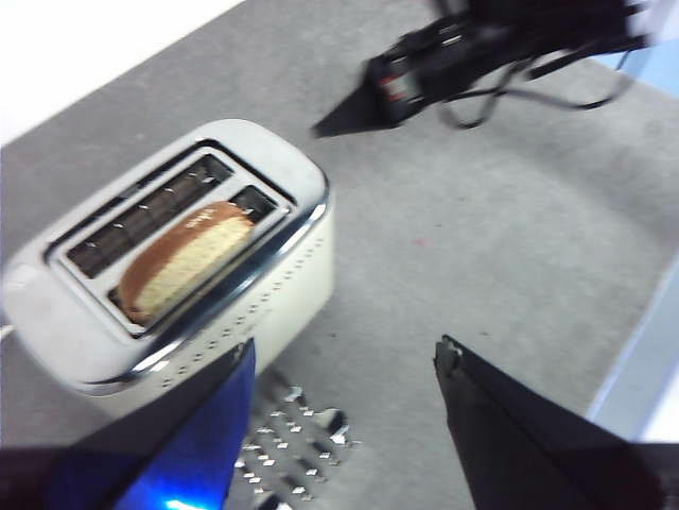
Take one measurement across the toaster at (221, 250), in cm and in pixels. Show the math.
Physical size ≈ 24.8 cm
Endpoints: (50, 372), (326, 177)
Size in pixels = √((326 − 50)² + (372 − 177)²) = 338 px
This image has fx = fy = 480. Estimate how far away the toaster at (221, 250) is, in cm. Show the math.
Distance = focal length × physical size ÷ size in pixels = 480 × 24.8 ÷ 338 = 35.2 cm
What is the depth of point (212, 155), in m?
0.43
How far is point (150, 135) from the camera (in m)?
0.67
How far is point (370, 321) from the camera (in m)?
0.54
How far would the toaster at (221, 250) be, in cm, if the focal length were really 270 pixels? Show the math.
Distance = focal length × physical size ÷ size in pixels = 270 × 24.8 ÷ 338 = 19.8 cm
